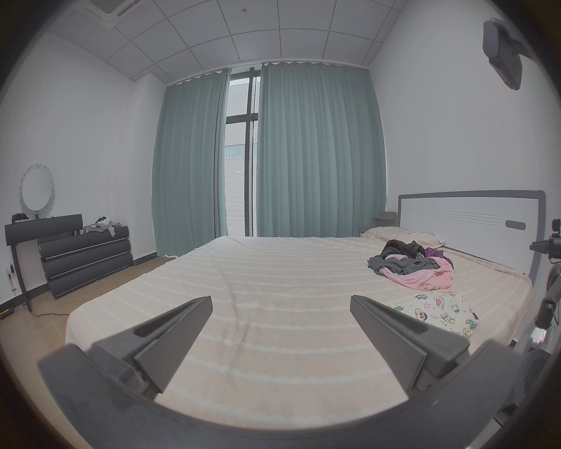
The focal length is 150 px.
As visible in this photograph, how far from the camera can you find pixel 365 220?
1838mm

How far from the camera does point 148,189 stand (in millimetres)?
1791

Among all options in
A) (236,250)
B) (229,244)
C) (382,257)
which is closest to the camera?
(382,257)

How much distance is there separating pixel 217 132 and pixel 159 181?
112.5cm

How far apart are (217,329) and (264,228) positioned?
1545mm

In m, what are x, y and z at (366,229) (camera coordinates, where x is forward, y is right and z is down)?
(1.806, 1.118, 0.054)

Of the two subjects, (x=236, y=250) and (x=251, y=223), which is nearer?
(x=236, y=250)

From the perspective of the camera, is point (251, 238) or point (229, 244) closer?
point (229, 244)

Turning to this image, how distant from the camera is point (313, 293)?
1.686 feet

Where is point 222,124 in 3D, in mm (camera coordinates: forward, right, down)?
(1734, -781, -1345)

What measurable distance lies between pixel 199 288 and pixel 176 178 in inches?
77.42

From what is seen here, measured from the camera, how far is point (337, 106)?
63.32 inches

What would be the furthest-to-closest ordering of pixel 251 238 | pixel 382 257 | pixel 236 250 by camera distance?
pixel 251 238 → pixel 236 250 → pixel 382 257

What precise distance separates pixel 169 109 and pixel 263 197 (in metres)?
2.197

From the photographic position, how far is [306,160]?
67.69 inches

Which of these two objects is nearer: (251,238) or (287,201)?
(251,238)

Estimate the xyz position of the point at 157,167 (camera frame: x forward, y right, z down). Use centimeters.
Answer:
(181.9, -185.7, -87.5)

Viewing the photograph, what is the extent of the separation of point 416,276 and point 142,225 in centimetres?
283.0

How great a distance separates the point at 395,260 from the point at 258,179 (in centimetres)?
160.6

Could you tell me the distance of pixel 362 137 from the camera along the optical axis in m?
1.655

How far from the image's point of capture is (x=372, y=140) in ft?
5.414

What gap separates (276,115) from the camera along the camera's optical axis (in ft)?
5.476

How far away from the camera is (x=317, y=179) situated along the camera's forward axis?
173.7 centimetres
